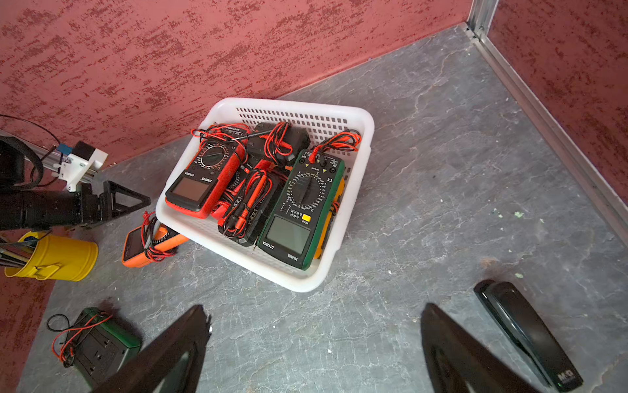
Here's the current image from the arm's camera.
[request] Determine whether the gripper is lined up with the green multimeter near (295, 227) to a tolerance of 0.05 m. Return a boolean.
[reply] False
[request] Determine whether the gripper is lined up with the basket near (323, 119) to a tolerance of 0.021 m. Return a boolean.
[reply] False
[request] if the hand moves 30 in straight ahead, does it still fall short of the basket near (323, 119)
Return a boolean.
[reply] False
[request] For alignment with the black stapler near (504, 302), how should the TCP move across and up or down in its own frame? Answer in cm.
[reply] It's 21.7 cm right and 12.4 cm down in the gripper's frame.
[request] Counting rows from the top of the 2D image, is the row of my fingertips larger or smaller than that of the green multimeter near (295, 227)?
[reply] The row number is larger for the fingertips.
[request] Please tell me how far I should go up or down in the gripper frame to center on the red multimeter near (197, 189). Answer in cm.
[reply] It's 7.6 cm down in the gripper's frame.
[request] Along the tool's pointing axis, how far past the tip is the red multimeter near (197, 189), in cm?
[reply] Approx. 27.8 cm.
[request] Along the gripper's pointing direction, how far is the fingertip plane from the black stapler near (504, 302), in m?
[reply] Around 0.109 m to go.
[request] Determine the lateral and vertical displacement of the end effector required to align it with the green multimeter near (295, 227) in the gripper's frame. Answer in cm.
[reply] Go 2.4 cm left and 10.1 cm down.
